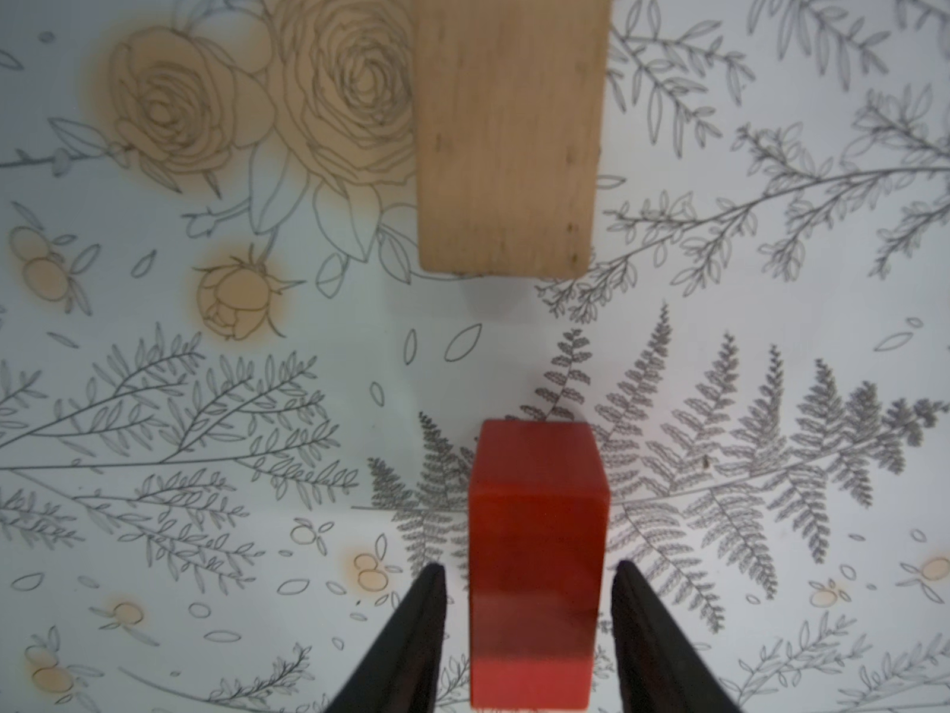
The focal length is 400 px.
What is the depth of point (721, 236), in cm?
9.4
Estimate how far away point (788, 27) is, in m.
0.083
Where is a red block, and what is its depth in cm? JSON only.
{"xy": [538, 483], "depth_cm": 8.0}
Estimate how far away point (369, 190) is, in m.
0.091
